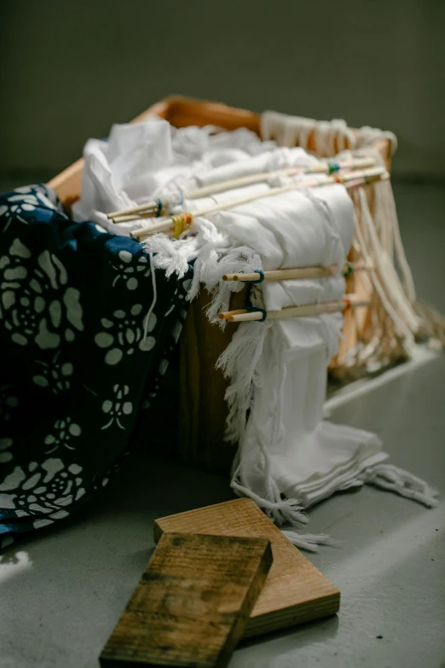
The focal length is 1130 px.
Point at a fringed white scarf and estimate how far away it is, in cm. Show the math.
Position in the image: (289, 345)
Edge pixels: (221, 137), (326, 540)
Apparent span = sqrt((326 - 221)^2 + (540 - 137)^2) = 416 px
True span: about 39.8 cm
Depth = focal length * true span / apparent span = 1130 * 39.8 / 416 = 108.1 cm
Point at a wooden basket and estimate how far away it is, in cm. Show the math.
Position in the image: (197, 324)
Edge pixels: (197, 101), (225, 470)
Apparent span = sqrt((225 - 197)^2 + (470 - 101)^2) = 370 px
True span: about 36.0 cm
Depth = focal length * true span / apparent span = 1130 * 36.0 / 370 = 109.9 cm
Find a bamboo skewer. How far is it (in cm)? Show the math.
Position in the image: (240, 183)
Edge pixels: (107, 217), (371, 158)
Apparent span = sqrt((371 - 107)^2 + (217 - 158)^2) = 271 px
True span: about 27.8 cm
Depth = focal length * true span / apparent span = 1130 * 27.8 / 271 = 115.9 cm
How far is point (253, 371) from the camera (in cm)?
104.4
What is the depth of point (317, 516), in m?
1.049
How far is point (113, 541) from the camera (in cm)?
101.2
